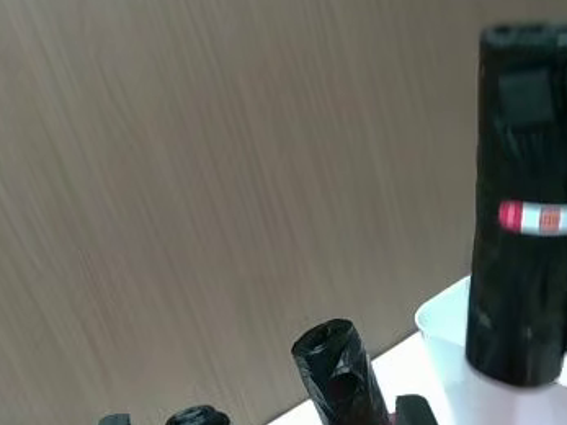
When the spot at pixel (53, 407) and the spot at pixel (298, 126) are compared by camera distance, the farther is the spot at pixel (298, 126).
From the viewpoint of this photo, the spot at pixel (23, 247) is 19.2 inches away.
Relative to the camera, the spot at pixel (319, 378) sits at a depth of 15.4 inches.
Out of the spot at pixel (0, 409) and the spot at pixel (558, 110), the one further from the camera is the spot at pixel (0, 409).
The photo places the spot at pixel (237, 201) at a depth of 22.6 inches.
